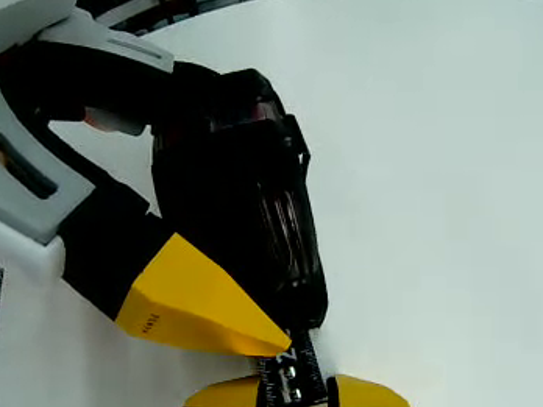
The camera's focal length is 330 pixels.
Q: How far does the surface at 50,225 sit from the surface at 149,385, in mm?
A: 107
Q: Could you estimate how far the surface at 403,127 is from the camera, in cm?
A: 19.3
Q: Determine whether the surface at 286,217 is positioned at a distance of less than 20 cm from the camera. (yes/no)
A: Yes.
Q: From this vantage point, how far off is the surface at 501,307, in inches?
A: 4.8
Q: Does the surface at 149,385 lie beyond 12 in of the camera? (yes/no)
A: No.
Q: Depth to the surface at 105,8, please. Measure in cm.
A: 78.2
